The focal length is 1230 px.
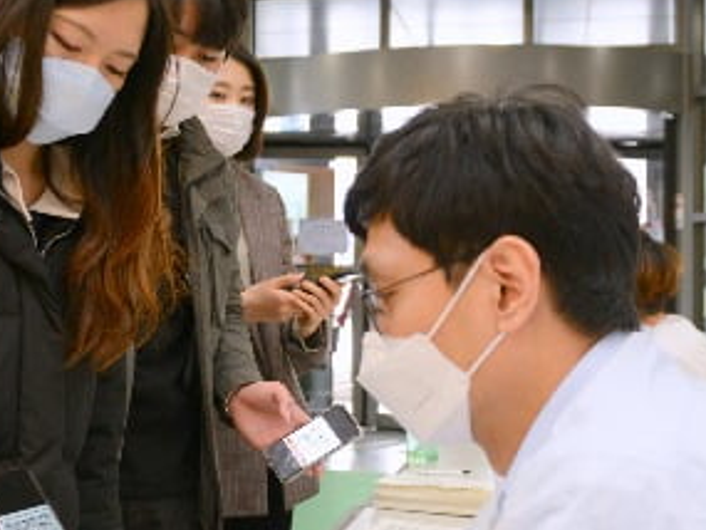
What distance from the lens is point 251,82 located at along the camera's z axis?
2550mm

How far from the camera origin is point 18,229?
137 centimetres

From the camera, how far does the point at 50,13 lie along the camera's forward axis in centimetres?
141

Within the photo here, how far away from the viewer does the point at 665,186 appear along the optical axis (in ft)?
28.1

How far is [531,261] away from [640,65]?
7.19m

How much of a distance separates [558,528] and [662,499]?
0.07 m

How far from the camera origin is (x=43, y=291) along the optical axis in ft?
4.59

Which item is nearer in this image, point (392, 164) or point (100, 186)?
point (392, 164)

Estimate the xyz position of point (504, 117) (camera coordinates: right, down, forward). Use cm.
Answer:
(13, -13, 105)

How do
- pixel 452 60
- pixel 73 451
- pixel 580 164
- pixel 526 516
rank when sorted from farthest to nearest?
pixel 452 60
pixel 73 451
pixel 580 164
pixel 526 516

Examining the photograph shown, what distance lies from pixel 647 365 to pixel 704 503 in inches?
6.9

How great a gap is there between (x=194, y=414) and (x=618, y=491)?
1.27 meters

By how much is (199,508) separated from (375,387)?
83 cm

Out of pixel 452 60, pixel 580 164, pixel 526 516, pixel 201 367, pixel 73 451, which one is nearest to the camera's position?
pixel 526 516

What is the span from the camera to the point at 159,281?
1.86m

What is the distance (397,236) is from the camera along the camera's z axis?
1.09m

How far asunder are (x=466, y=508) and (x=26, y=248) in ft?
4.66

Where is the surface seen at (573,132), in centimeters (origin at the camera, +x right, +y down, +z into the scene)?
(19, -11, 105)

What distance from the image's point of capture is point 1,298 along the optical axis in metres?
1.36

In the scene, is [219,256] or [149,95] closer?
[149,95]

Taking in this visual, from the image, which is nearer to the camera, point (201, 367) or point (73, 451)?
point (73, 451)

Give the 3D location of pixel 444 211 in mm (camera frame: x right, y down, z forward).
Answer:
(77, -45, 1050)

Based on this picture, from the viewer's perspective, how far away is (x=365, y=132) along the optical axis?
28.6 ft
